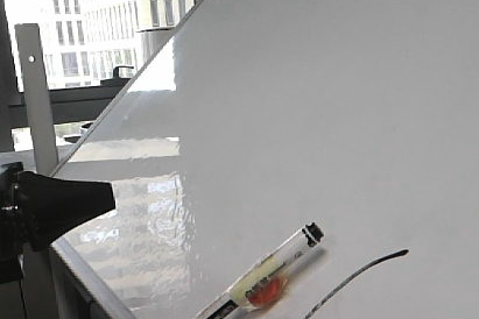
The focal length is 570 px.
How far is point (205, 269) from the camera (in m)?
0.517
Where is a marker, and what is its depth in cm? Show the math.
Position in the image: (259, 288)
Edges: (240, 278), (264, 305)
Size in pixels = √((264 - 240)² + (305 - 278)²) = 36 px
Physical size ≈ 2.7 cm
Distance = focal length · physical size / size in pixels = 570 · 2.7 / 36 = 42.8 cm
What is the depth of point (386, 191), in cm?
41.7
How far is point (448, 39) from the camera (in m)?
0.478
